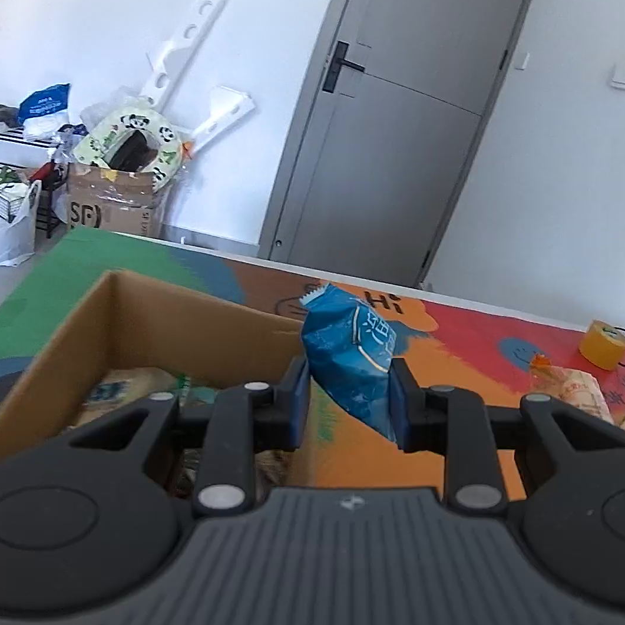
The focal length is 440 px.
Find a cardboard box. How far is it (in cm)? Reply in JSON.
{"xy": [131, 321], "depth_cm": 28.3}
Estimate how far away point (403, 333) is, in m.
0.531
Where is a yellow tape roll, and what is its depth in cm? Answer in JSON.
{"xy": [602, 347], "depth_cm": 60.7}
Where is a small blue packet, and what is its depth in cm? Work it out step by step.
Location: (350, 344)
Opposite edges: (308, 362), (390, 362)
Size in the image = 390 - 308 = 82 px
Real size ≈ 2.7 cm
Depth = focal length × real size / size in the image = 440 × 2.7 / 82 = 14.5 cm
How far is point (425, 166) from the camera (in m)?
1.989
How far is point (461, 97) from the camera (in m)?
1.859
